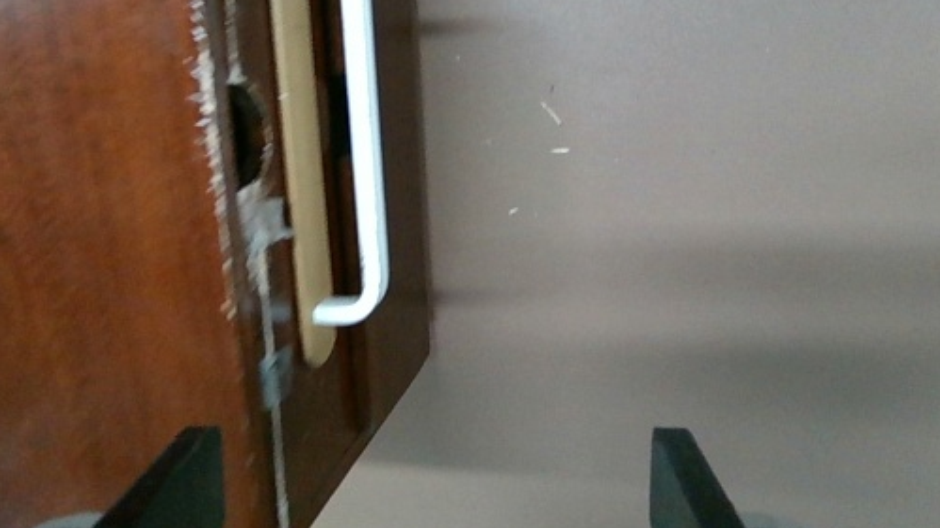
Compared with the fingertips, the box near [27, 183] sits off to the side by 16.1 centimeters to the left.
In the gripper's forward direction, the gap from the tips to the handle near [356, 115] measures 13.5 centimeters.
The off-center distance of the handle near [356, 115] from the gripper centerline is 4.1 centimeters to the left.
Along the camera's viewing axis, the box near [27, 183] is 27.0 centimeters out.
The gripper, to aim squarely at the handle near [356, 115], must move in the image up.
